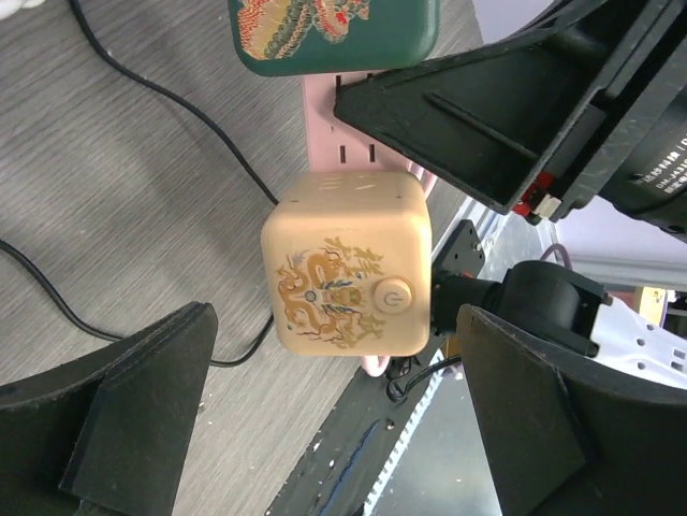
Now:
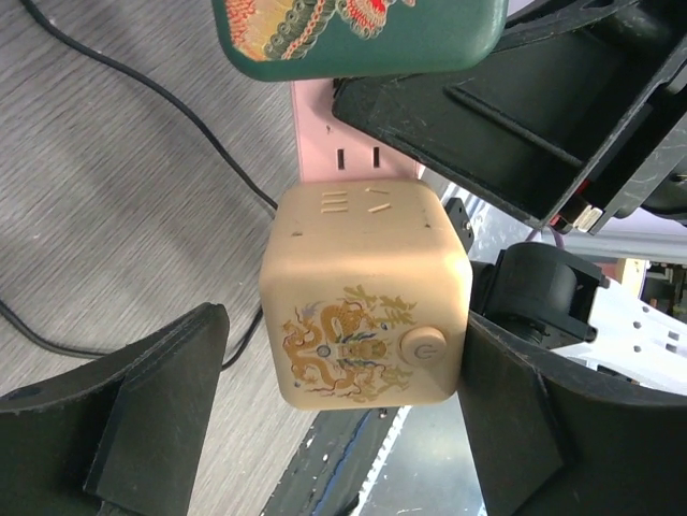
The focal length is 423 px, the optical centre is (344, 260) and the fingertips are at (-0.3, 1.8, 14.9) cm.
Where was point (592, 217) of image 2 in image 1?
[551, 206]
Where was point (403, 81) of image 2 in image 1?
[389, 88]
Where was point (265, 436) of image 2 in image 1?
[274, 435]
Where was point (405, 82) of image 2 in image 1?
[391, 88]
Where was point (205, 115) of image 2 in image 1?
[232, 133]
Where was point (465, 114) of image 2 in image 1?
[441, 115]
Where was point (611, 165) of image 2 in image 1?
[573, 163]
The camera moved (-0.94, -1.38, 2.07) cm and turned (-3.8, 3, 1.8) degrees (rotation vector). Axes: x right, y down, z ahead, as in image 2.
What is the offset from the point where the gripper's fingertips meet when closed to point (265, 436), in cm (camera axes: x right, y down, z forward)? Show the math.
Match in image 1: (274, 435)
Lens distortion: small
Corrected for the turn = (274, 435) rotated by (3.8, -3, -1.8) degrees = (258, 407)
Parallax in y = 407 − 436 = -29 px
Pixels from centre = 407 − 260 = 147 px
Depth = (focal length × move down − pixels from centre × move ahead) / parallax = (423 × (-1.38) − 147 × 2.07) / (-29) = (-583.74 − 304.29) / (-29) = -888.03 / (-29) = 30.6 cm
Right of the camera ≈ -5.8 cm
Down from the camera ≈ 12.9 cm
Offset = (right, down, depth) − fingertips = (-5.8, 12.9, 30.6) − (-0.3, 1.8, 14.9) = (-5.5, 11.1, 15.7) cm
Between the fingers? no
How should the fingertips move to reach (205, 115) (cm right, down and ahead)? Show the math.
Match in image 1: (232, 133)
Lens distortion: small
Corrected for the turn = (232, 133) rotated by (3.8, -3, -1.8) degrees = (201, 104)
Parallax in y = 104 − 115 = -11 px
Pixels from centre = 104 − 260 = -156 px
Depth = (focal length × move down − pixels from centre × move ahead) / parallax = (423 × (-1.38) − (-156) × 2.07) / (-11) = (-583.74 − (-322.92)) / (-11) = -260.82 / (-11) = 23.7 cm
Right of the camera = (x − centre x) × depth / focal length = (205 − 344) × 23.7 / 423 = -7.8 cm
Down from the camera = (y − centre y) × depth / focal length = (115 − 260) × 23.7 / 423 = -8.1 cm
Offset = (right, down, depth) − fingertips = (-7.8, -8.1, 23.7) − (-0.3, 1.8, 14.9) = (-7.5, -9.9, 8.8) cm
Between the fingers? no
